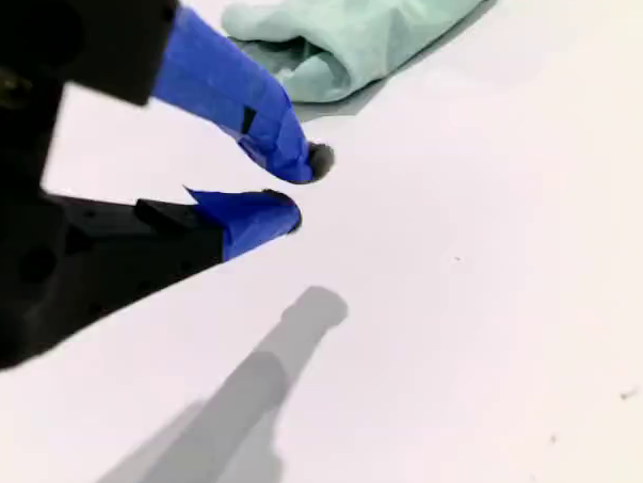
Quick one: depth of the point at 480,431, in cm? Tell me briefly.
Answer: The point at 480,431 appears at a camera distance of 10.8cm.
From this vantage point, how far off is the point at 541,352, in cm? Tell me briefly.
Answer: The distance between the lens and the point at 541,352 is 11.5cm.
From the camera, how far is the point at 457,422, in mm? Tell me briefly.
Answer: Looking through the camera, the point at 457,422 is about 111mm away.
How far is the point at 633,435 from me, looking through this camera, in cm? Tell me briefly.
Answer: The depth of the point at 633,435 is 9.4cm.
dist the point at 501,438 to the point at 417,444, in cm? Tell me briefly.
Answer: The Euclidean distance from the point at 501,438 to the point at 417,444 measures 2.0cm.
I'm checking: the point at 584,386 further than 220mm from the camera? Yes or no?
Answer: no
